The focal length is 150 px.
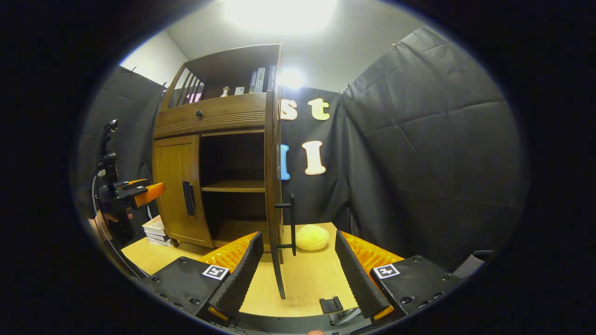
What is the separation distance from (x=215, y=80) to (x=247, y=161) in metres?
0.696

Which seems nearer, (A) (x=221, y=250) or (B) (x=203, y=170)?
(A) (x=221, y=250)

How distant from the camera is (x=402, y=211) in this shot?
637 mm

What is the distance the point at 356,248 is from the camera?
0.104 meters

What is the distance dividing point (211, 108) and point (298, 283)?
2.659ft

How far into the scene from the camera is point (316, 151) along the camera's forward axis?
1.297m

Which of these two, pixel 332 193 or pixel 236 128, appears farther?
pixel 332 193

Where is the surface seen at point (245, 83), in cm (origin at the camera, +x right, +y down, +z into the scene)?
(-34.2, -62.2, 75.4)

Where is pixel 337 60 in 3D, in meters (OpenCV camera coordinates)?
(0.461, -1.514, 1.290)

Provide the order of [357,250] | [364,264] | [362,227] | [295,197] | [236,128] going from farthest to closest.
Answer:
[295,197], [362,227], [236,128], [357,250], [364,264]

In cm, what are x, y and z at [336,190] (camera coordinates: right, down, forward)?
(33.4, 20.8, 130.3)

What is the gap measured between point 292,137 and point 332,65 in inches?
47.24

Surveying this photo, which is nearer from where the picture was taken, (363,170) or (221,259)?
(221,259)

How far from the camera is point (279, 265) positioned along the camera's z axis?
0.787 ft

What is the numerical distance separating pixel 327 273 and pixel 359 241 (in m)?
0.530

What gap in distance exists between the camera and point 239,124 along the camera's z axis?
1.488 feet

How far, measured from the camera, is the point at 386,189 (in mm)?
789

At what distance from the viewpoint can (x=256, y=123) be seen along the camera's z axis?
0.458 m

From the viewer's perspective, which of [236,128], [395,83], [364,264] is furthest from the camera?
[395,83]

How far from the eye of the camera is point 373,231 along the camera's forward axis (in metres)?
0.837

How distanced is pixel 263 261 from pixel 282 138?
1.055 metres

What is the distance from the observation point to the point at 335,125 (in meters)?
1.338

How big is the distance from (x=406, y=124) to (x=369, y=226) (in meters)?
0.758
